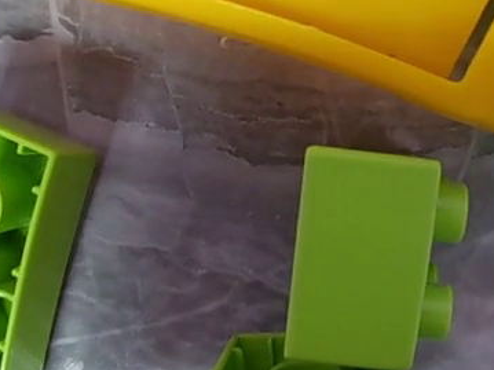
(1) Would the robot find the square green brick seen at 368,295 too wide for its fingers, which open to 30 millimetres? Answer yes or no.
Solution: No
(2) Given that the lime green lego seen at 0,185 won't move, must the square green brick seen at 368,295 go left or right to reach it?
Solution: Left
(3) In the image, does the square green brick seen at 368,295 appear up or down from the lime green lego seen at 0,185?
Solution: Down
